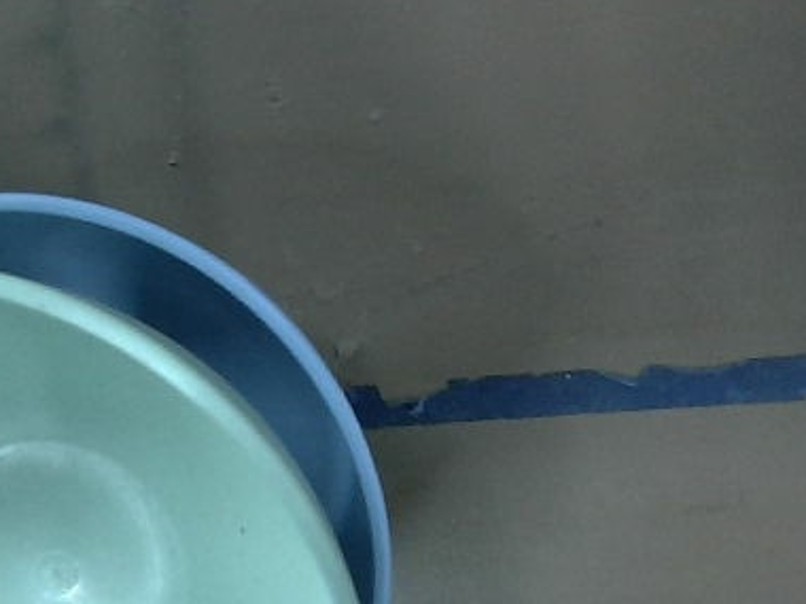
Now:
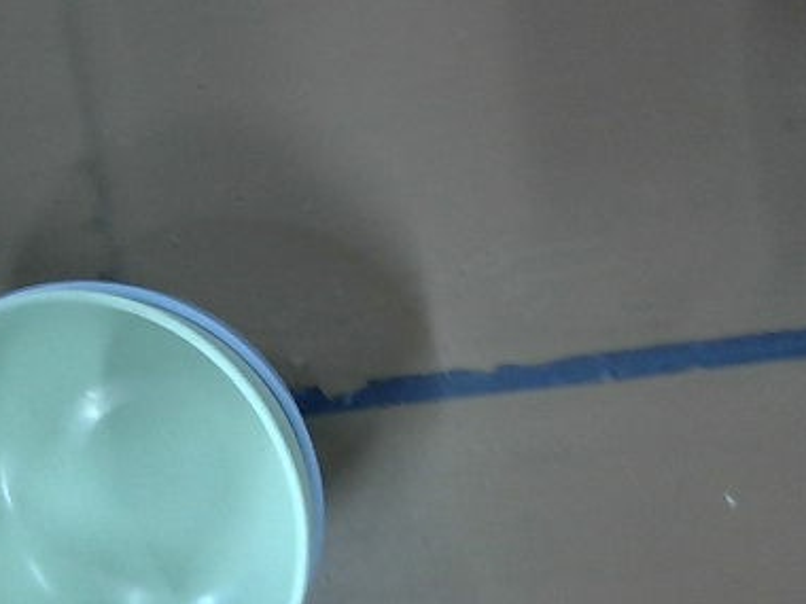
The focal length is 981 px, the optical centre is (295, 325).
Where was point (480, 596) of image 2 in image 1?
out of view
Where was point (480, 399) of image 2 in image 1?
[615, 417]
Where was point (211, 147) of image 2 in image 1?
[235, 18]
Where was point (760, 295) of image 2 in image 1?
out of view
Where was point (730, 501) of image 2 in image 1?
out of view
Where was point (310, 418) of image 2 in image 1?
[367, 429]
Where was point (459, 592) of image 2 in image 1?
out of view
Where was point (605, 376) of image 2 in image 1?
out of view
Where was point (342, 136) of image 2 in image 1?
[434, 8]
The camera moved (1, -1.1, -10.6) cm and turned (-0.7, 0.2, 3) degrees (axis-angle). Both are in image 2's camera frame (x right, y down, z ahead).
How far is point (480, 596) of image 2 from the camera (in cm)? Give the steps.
Match in image 1: out of view, so can't triangulate
Depth by eye ~ 33.8 cm
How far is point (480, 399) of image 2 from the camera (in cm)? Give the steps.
Match in image 1: (615, 417)
Lens distortion: small
Without the rotation = (615, 417) rotated by (0.7, -0.2, -3) degrees = (615, 388)
Shift in x = 615 - 480 = 135 px
Pixels from centre = 615 - 295 = 320 px
Depth = (focal length * move right - pixels from centre * move ahead) / shift = (981 * 1 - 320 * (-10.6)) / 135 = (981 - (-3392)) / 135 = 4373 / 135 = 32.4 cm
